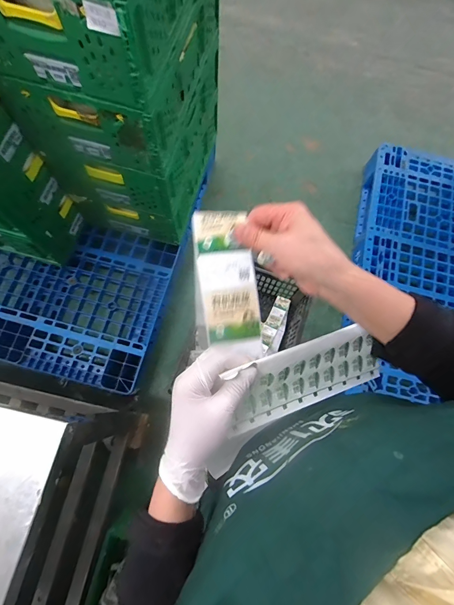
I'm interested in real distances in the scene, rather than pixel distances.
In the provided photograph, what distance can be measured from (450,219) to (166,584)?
5.580 ft

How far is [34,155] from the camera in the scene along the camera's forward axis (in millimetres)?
952

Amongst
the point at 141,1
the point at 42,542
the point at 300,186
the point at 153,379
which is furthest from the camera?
the point at 300,186

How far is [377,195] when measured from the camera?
1.472m

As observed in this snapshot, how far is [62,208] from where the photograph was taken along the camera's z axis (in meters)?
1.158

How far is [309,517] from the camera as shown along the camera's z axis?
0.706ft

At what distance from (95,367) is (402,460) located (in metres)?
1.155

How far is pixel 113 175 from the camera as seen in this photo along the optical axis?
0.973 meters

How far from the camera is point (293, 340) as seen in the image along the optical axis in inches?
45.93

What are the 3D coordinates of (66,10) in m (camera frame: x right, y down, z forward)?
(-0.272, -0.496, 0.546)

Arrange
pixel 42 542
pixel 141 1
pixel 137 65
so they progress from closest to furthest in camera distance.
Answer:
1. pixel 141 1
2. pixel 137 65
3. pixel 42 542

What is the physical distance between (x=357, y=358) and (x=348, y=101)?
194.1 cm

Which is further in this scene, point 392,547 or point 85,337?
point 85,337

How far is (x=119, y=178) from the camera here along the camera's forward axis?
974 mm

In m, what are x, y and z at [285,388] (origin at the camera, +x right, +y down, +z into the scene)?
(0.066, 0.097, 0.361)

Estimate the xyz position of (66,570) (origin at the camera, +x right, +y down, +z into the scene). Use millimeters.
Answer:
(-499, 837, 1007)

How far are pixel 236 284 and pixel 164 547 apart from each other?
0.819ft

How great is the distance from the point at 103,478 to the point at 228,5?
8.320ft

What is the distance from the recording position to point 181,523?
0.980 feet

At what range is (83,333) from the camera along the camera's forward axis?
1238 millimetres

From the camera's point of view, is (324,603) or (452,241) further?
(452,241)

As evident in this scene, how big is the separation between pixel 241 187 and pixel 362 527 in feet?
4.921

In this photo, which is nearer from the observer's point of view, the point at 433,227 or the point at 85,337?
the point at 85,337
